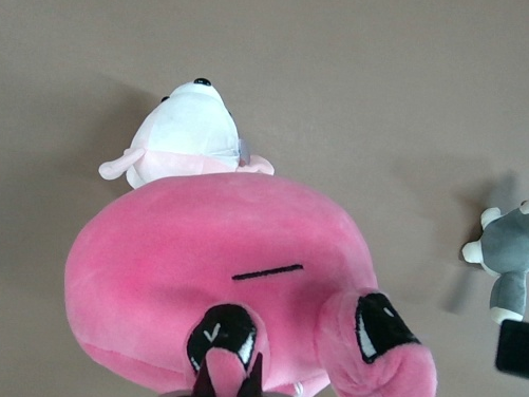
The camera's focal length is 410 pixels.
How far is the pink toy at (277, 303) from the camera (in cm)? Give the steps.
True size: about 12.6 cm
Opposite edges: (141, 384), (368, 251)
Size in the image = sqrt((368 - 141)^2 + (384 - 251)^2) = 263 px
Distance = focal length * true size / size in the image = 410 * 12.6 / 263 = 19.6 cm
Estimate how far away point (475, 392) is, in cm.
88.4
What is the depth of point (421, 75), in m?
0.628
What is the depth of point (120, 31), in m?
0.462
